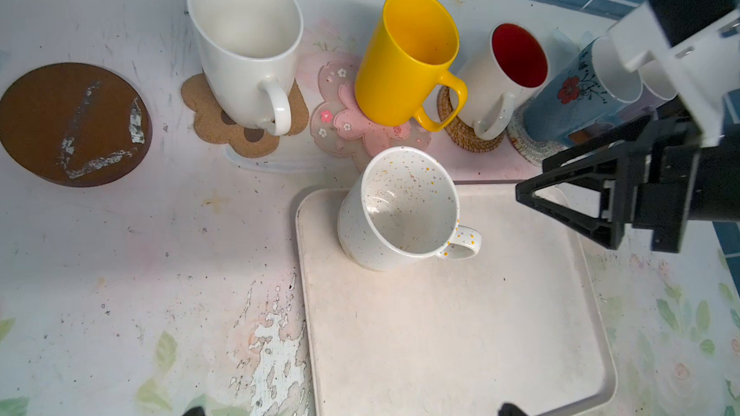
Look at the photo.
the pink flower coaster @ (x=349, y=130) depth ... 0.345 meters
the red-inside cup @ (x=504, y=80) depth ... 0.320 meters
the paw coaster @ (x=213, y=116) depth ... 0.296 meters
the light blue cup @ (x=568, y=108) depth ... 0.355 meters
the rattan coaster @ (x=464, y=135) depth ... 0.392 meters
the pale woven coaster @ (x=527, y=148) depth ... 0.421 meters
